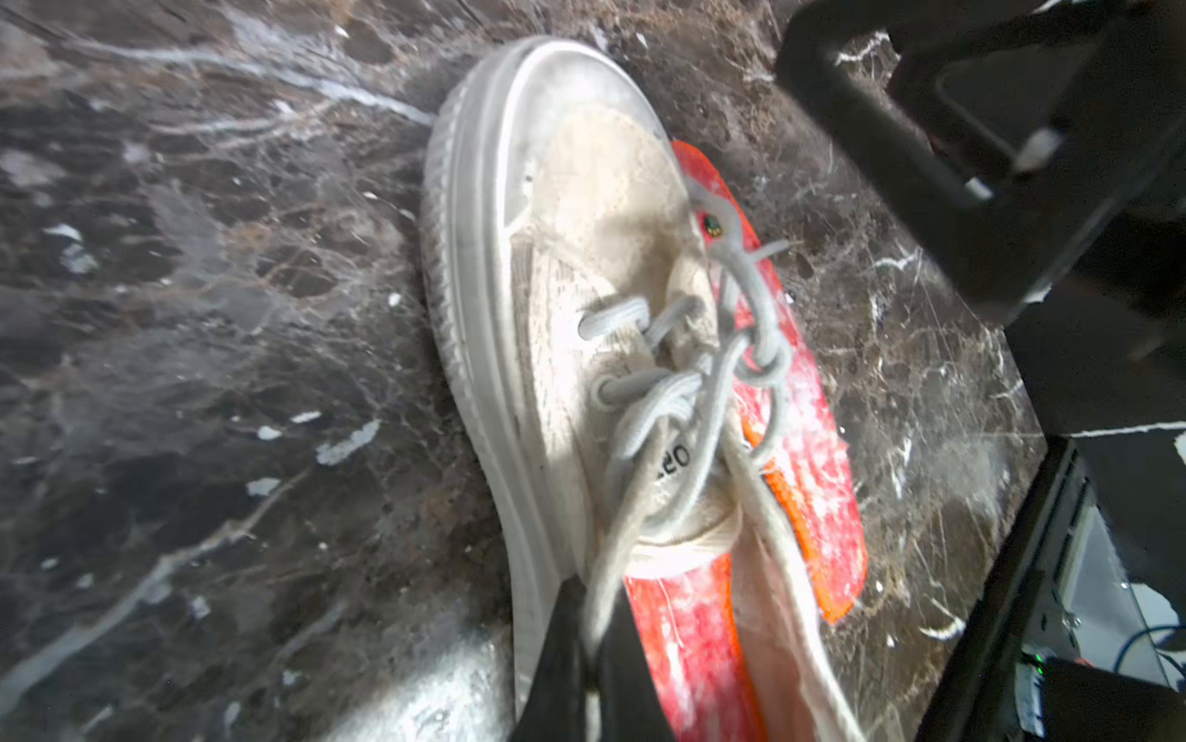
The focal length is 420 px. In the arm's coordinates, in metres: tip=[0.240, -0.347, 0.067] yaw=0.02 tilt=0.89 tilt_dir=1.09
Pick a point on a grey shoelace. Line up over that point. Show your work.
Grey shoelace: at (677, 403)
Spot straight below the gripper: (502, 562)
Gap right in the image: about 0.012 m
Gap up in the image: about 0.040 m
Image right, in the arm's axes = (cos(yaw), sin(yaw)) = (cos(0.02), sin(0.02)) = (1.000, 0.020)
Image up, in the arm's axes = (-sin(yaw), cos(yaw)) = (-0.020, 1.000)
Move = gap right * image right + gap up * image up = 0.012 * (1.000, 0.020) + 0.040 * (-0.020, 1.000) = (0.011, 0.040) m
Target = tip + move = (0.240, -0.347) + (0.011, 0.040) = (0.251, -0.307) m
Length of the move = sqrt(0.011^2 + 0.040^2) = 0.041 m
Lined up before the move (within 0.02 m)? 0.041 >= 0.02, so no
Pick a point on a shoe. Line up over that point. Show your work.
Shoe: at (595, 346)
Spot straight below the gripper: (502, 562)
Gap right in the image: about -0.002 m
Gap up in the image: about 0.053 m
Image right, in the arm's axes = (cos(yaw), sin(yaw)) = (cos(0.02), sin(0.02)) = (1.000, 0.020)
Image up, in the arm's axes = (-sin(yaw), cos(yaw)) = (-0.020, 1.000)
Move = gap right * image right + gap up * image up = -0.002 * (1.000, 0.020) + 0.053 * (-0.020, 1.000) = (-0.003, 0.053) m
Target = tip + move = (0.240, -0.347) + (-0.003, 0.053) = (0.237, -0.294) m
Length of the move = sqrt((-0.003)^2 + 0.053^2) = 0.053 m
Lined up before the move (within 0.02 m)? 0.053 >= 0.02, so no
